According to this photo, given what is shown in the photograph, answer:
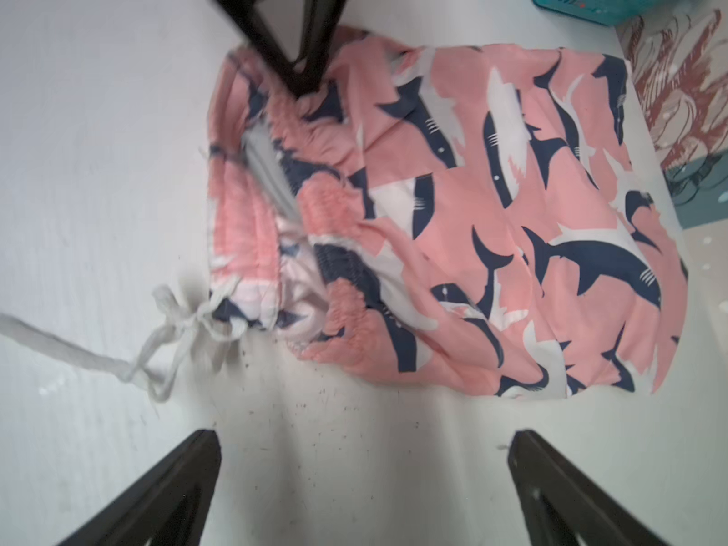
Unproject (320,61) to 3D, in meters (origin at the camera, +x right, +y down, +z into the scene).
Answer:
(-0.023, -0.103, 0.159)

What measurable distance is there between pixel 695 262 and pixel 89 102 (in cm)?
68.6

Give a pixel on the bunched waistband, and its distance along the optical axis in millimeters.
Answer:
[331, 222], 155 millimeters

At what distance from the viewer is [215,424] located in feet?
0.494

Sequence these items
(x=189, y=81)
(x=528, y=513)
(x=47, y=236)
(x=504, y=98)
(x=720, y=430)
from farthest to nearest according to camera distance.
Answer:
(x=720, y=430), (x=504, y=98), (x=189, y=81), (x=47, y=236), (x=528, y=513)

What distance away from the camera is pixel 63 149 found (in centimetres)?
13.7

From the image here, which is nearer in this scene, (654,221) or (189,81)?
(189,81)

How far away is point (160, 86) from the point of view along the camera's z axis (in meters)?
0.159

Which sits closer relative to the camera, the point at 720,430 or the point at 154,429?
the point at 154,429

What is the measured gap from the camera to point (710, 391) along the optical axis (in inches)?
16.67

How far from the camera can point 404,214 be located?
7.75 inches

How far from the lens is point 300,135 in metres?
0.167

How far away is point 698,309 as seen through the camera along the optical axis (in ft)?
1.466

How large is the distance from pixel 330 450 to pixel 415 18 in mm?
309

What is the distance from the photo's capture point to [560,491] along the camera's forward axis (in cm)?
7.3

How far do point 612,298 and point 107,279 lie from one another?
36.3 cm

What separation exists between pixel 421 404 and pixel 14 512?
194mm

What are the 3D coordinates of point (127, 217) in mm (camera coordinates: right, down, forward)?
(-113, -25, 145)
